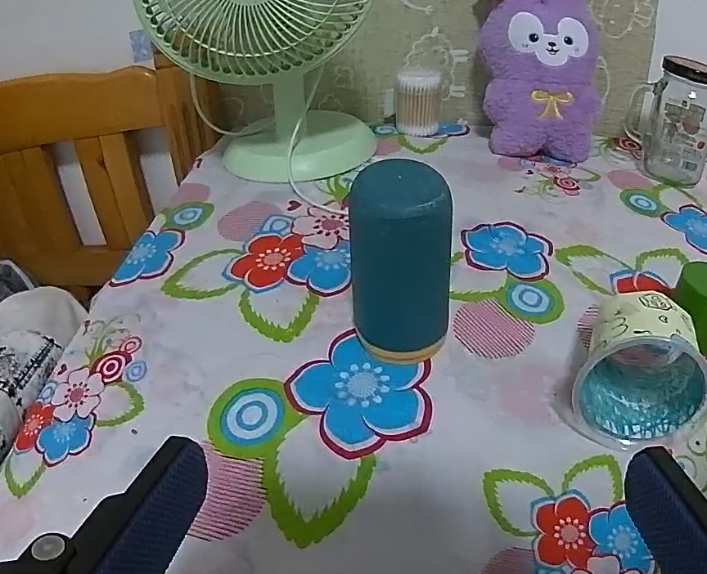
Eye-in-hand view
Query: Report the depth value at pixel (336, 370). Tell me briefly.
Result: The z-distance from the camera to pixel (336, 370) is 0.299 m.
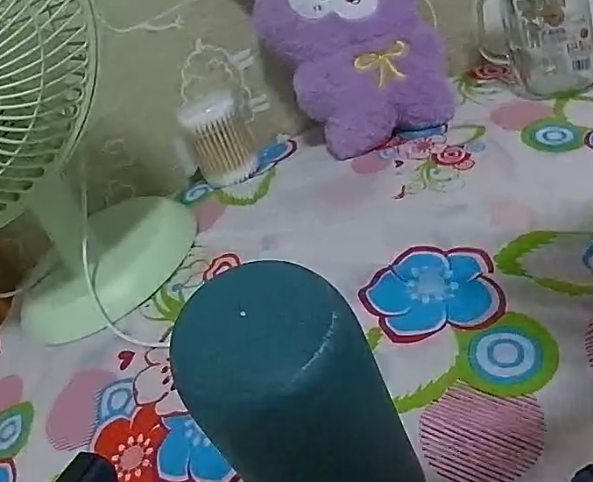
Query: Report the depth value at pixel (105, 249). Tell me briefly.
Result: The z-distance from the camera to pixel (105, 249) is 0.415 m.
